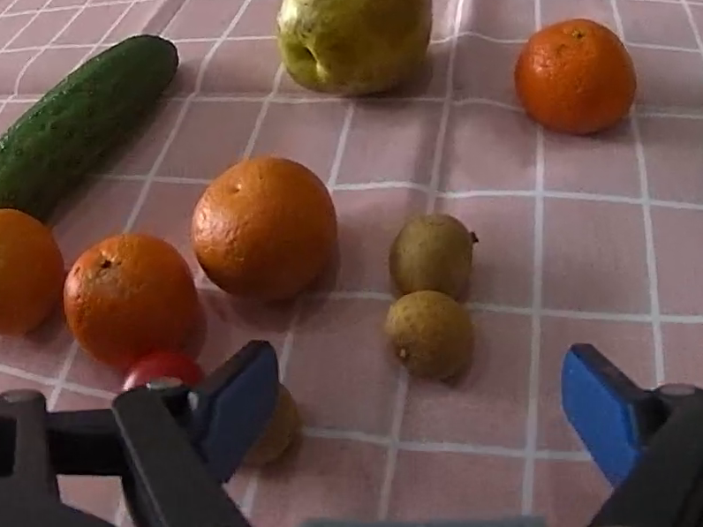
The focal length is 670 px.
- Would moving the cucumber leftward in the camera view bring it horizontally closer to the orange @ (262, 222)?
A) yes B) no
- B) no
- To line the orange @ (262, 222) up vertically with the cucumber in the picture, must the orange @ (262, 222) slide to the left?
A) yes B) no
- A) yes
